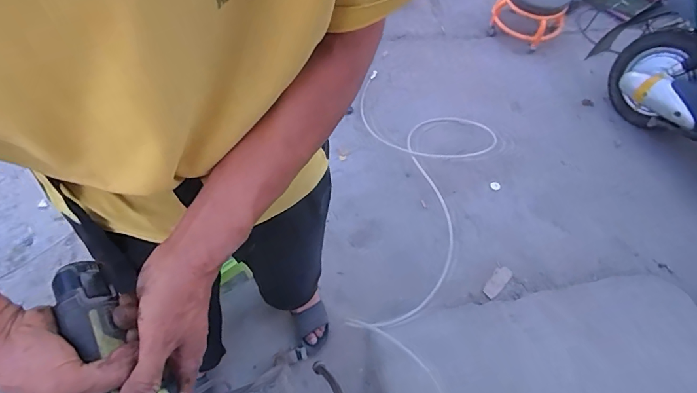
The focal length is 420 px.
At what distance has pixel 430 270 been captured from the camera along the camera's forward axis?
139.5cm

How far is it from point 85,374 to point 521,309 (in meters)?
1.282

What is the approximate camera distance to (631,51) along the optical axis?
1721 millimetres

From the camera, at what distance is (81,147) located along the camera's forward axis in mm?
305

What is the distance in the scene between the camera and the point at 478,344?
1231 mm

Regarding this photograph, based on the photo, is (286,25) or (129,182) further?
(129,182)

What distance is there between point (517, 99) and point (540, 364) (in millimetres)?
1111

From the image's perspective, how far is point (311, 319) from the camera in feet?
4.082

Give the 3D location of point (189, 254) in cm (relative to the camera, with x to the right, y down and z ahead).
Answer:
(-13.2, 4.8, 34.4)

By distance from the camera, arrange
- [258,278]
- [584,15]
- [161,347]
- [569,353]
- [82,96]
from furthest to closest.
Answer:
[584,15] → [569,353] → [258,278] → [161,347] → [82,96]

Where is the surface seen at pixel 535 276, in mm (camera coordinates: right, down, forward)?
(623, 268, 1396)

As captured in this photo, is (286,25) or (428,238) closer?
(286,25)

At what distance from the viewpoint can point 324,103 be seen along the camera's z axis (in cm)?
36.0

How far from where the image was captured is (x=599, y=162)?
1.636 m

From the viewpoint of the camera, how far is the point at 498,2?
187.9 cm

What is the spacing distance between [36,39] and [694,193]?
1.847 metres

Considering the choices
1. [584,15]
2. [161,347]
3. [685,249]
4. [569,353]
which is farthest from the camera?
[584,15]

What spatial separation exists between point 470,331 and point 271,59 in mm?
1170

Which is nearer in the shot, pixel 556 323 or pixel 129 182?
pixel 129 182

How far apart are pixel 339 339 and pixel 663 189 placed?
4.162 ft

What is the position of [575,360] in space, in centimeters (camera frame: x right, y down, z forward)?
(65.8, 47.6, 121.6)

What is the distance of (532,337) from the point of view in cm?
126.3

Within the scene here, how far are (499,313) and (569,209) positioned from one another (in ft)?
1.637
